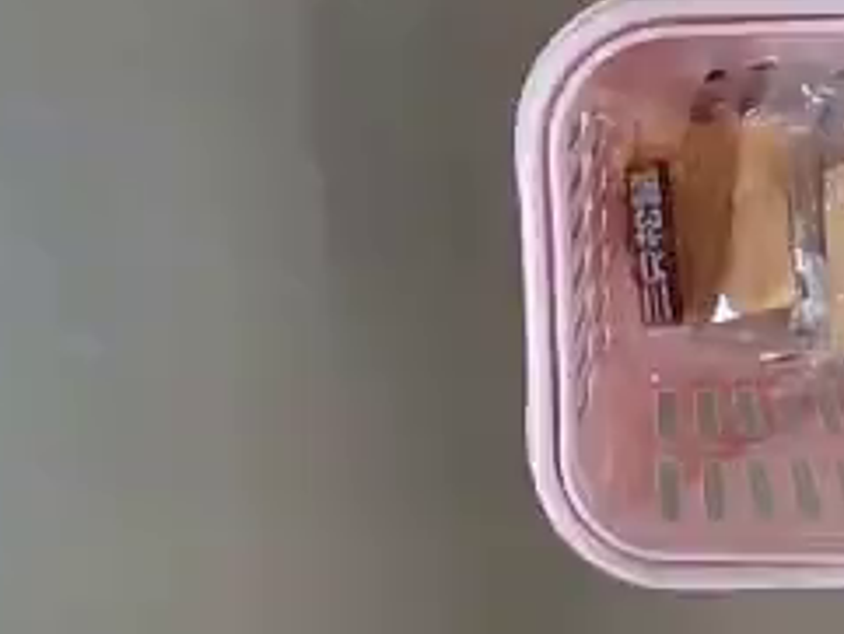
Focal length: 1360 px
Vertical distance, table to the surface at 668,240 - 7.1 cm
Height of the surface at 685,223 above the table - 6.8 cm
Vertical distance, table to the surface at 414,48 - 0.0 cm
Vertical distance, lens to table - 56.4 cm
